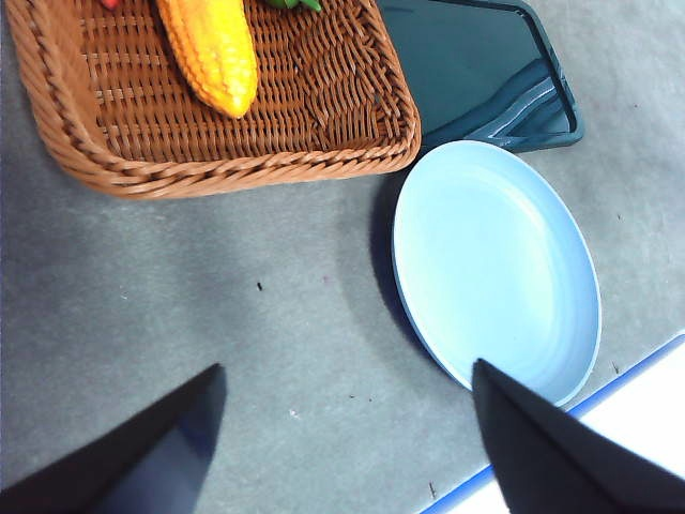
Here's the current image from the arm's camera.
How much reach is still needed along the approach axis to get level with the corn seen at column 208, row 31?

17.3 centimetres

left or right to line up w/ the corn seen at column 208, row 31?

left

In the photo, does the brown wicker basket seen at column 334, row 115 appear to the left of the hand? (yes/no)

yes

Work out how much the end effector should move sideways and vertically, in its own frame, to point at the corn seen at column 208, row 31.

left by 7.5 centimetres and up by 9.2 centimetres

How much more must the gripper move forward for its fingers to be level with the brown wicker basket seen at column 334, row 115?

22.3 centimetres

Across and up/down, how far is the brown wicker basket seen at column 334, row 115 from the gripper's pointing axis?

left by 1.2 centimetres and up by 4.7 centimetres

